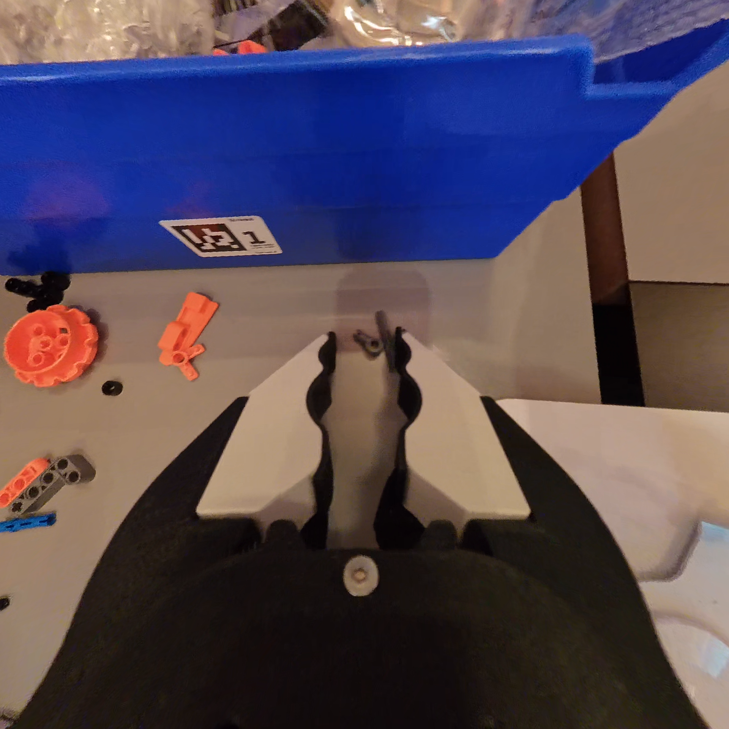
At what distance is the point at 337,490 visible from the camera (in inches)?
5.59

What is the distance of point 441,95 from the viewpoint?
2.71 inches

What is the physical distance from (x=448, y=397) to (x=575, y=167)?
0.267ft

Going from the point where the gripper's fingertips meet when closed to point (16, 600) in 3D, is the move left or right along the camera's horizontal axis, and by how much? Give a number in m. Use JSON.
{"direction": "left", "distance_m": 0.153}

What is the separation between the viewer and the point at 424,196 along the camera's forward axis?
10.6 centimetres

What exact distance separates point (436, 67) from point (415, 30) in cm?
7.3

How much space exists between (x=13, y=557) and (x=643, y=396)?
11.87 inches

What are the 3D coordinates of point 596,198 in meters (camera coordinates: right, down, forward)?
(0.129, -0.093, 0.170)

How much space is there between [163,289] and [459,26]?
168mm

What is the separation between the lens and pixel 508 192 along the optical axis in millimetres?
105

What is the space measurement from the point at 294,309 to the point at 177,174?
0.247 ft

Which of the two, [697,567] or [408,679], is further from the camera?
[697,567]

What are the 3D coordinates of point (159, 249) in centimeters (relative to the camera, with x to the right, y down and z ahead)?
(-9.3, -5.2, 13.9)

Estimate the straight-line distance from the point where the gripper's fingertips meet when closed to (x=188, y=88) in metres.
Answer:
0.105

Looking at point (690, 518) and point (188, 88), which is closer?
point (188, 88)

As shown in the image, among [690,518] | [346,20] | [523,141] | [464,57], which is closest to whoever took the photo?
[464,57]

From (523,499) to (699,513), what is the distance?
0.450 ft

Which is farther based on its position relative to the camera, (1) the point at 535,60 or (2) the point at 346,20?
(2) the point at 346,20

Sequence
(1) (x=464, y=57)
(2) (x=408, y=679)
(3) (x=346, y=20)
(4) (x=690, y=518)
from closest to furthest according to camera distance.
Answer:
(2) (x=408, y=679) < (1) (x=464, y=57) < (3) (x=346, y=20) < (4) (x=690, y=518)

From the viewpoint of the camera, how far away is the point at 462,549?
0.067m

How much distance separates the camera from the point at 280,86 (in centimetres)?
6.6

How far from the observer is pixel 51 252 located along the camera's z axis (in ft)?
0.454

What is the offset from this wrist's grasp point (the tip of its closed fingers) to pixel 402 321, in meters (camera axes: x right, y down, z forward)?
(0.019, -0.008, 0.005)

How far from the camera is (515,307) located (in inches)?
6.20

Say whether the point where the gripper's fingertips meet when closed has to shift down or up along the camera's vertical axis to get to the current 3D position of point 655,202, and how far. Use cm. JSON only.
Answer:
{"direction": "up", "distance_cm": 7.4}

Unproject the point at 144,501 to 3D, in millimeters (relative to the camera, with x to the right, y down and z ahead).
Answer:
(-46, 29, 64)

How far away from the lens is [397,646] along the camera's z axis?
4.2cm
